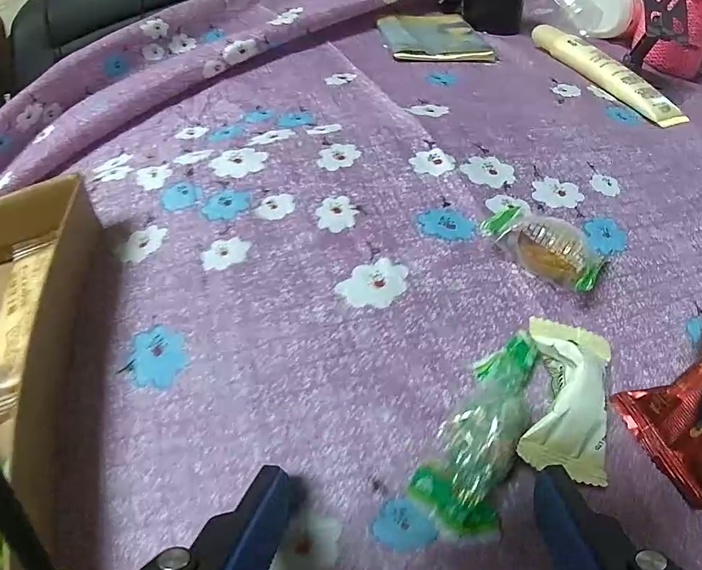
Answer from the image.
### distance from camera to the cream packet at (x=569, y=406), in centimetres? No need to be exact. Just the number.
12

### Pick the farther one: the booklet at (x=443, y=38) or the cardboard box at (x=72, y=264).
booklet

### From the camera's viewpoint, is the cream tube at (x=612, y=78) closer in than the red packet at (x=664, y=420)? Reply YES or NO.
NO

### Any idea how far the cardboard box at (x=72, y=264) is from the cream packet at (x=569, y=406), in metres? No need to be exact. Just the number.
0.19

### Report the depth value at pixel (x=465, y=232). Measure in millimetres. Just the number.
178

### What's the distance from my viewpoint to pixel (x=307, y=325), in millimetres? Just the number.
155

